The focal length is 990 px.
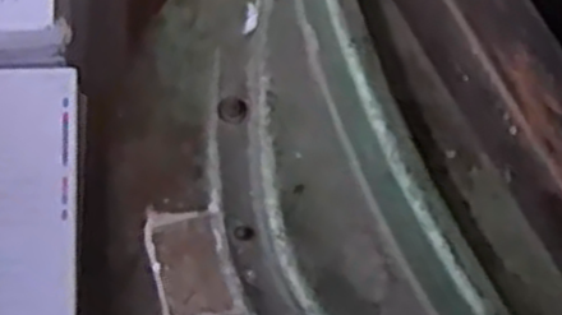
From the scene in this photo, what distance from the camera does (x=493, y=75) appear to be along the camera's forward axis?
1.806 ft

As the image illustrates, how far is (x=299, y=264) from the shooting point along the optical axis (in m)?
0.577

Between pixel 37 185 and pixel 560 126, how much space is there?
29.1 cm

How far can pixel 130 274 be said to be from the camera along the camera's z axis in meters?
0.591

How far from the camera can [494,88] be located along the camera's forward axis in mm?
550

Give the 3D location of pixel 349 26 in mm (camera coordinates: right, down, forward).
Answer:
(36, -70, 543)

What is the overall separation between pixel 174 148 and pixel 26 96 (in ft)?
0.312

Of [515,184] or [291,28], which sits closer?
[515,184]

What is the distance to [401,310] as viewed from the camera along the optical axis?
22.48 inches

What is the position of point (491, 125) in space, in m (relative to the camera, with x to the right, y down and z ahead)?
(0.112, -0.017, 0.547)

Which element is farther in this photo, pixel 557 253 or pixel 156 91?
pixel 156 91

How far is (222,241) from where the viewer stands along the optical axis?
59.7 cm

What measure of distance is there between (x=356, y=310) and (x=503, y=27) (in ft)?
0.578

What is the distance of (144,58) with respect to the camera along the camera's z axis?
0.609 meters

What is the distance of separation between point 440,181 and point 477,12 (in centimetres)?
9.1

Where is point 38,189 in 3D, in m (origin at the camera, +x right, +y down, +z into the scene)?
(-0.143, 0.019, 0.577)

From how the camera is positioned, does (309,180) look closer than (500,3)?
No

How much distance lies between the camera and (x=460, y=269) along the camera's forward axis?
51.7 cm

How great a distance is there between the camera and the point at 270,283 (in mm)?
589

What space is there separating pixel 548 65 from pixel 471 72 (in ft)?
0.208
